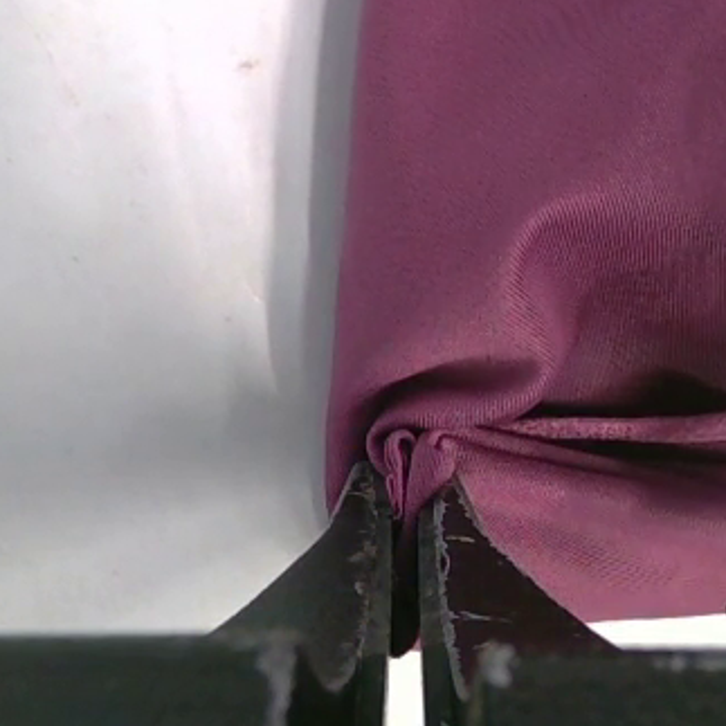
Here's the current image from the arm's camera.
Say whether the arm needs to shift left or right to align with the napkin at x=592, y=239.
right

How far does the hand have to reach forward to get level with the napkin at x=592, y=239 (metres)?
about 0.034 m

